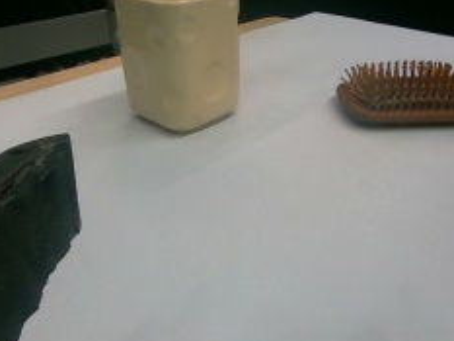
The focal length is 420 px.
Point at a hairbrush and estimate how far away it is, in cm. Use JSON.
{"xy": [410, 92], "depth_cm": 37.3}
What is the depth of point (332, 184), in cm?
29.6
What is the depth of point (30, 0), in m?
1.78
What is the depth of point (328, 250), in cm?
23.8
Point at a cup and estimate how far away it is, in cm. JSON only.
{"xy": [178, 34], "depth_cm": 31.2}
